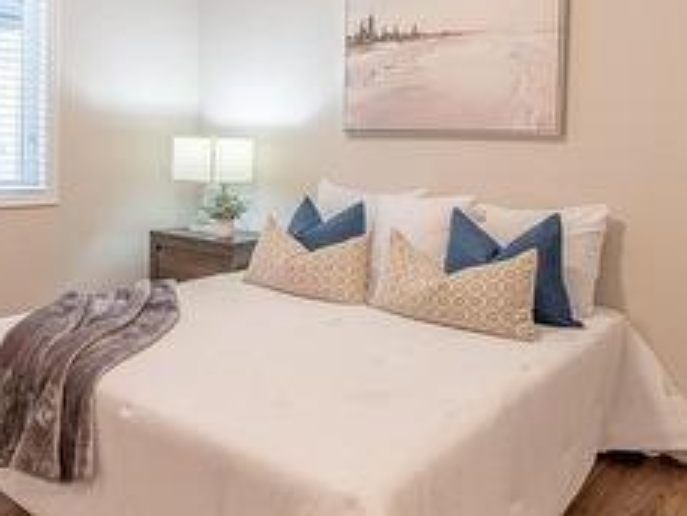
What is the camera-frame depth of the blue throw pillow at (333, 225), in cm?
268.6
